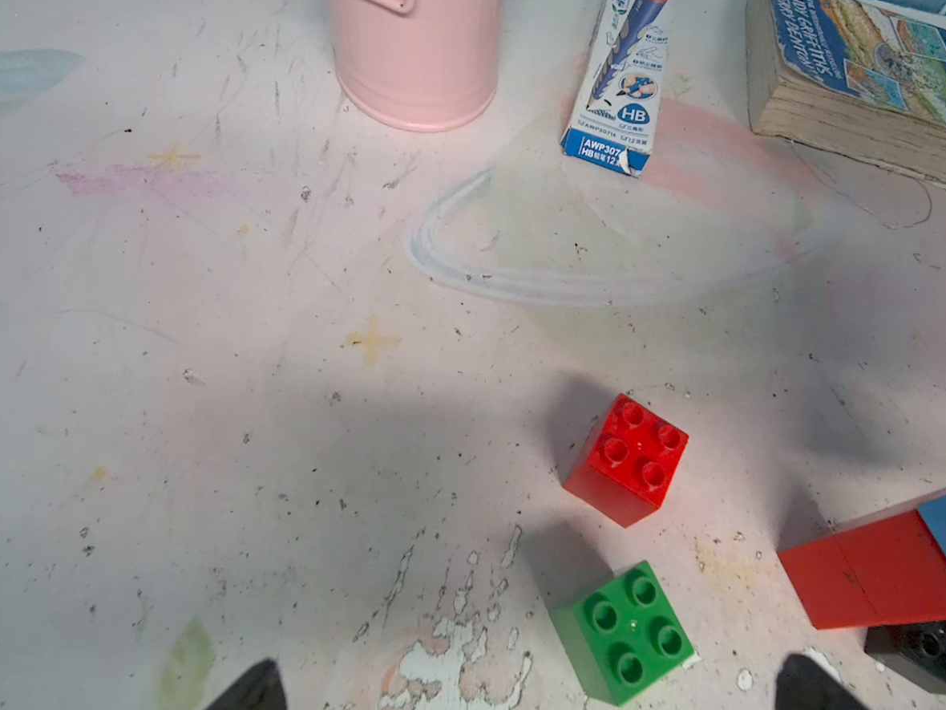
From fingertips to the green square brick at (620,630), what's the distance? About 97 millimeters straight-line.
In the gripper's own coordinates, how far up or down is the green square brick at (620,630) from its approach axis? Move 69 millimeters down.
